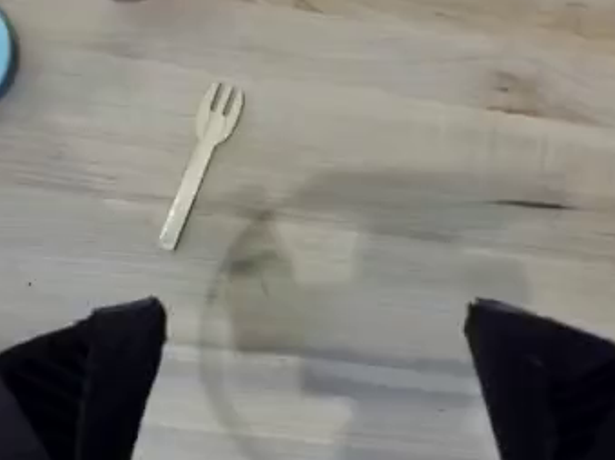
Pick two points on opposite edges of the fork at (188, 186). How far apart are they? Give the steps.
Real size ~ 11.3 cm
Edge pixels: (165, 246), (230, 83)
Size in pixels = sqrt((230 - 165)**2 + (246 - 83)**2) = 175 px
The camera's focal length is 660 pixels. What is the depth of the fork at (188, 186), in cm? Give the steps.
Distance = focal length * real size / size in pixels = 660 * 11.3 / 175 = 42.6 cm
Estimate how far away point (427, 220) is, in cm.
44.2
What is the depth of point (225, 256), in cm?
43.6
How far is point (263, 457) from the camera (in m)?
0.449
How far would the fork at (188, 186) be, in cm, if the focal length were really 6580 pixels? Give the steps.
Distance = focal length * real size / size in pixels = 6580 * 11.3 / 175 = 424.9 cm
